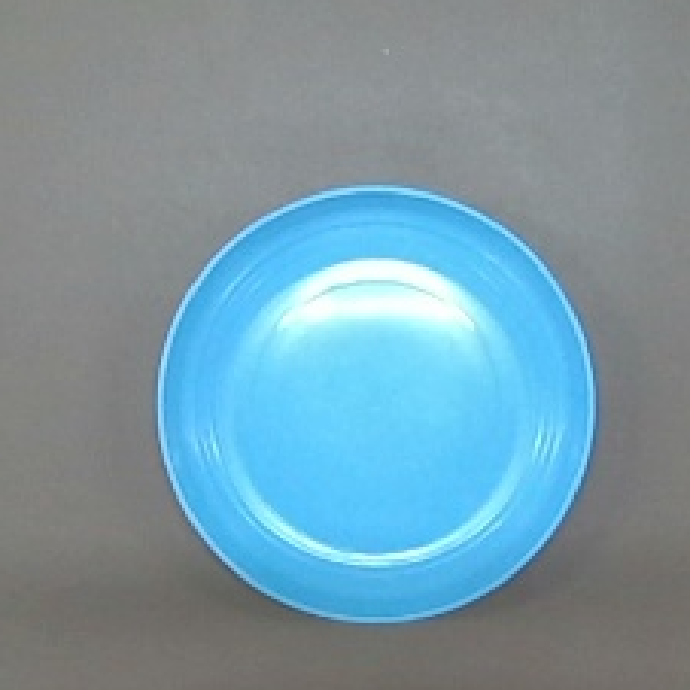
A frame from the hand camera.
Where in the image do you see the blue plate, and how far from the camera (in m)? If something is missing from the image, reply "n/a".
(x=375, y=405), 0.548 meters
